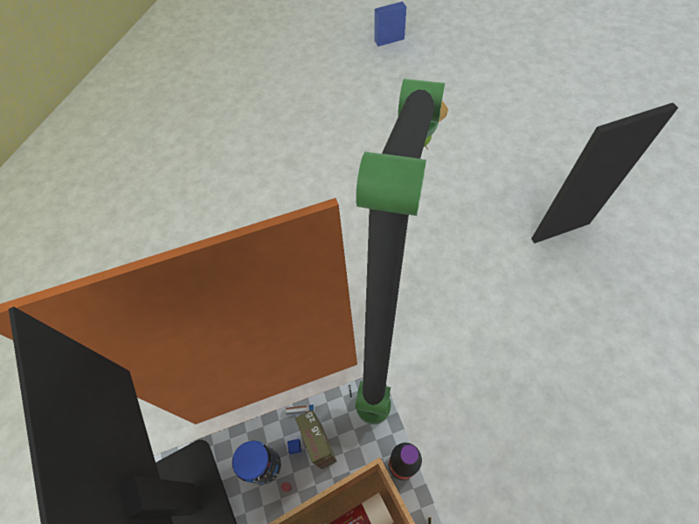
I'd like the distance from the camera to the spot at pixel (679, 468). A rough figure will do.
=> about 169 centimeters
Find the distance between the jar at (256, 463) and the camera. A rough figure will do.
=> about 85 centimeters
How much is the distance from the battery at (299, 410) to the bottle at (404, 461)? A rough figure will do.
=> about 33 centimeters
the camera and the box at (315, 439) less than 100 centimeters apart?
=> yes
What's the camera depth reading for the battery at (299, 410)? A rough figure will do.
=> about 101 centimeters
depth check: the spot at pixel (318, 522) beyond the bottle at (404, 461)?
=> yes
Looking at this photo, what's the depth of the spot at pixel (204, 498)? A rough figure will do.
=> about 93 centimeters
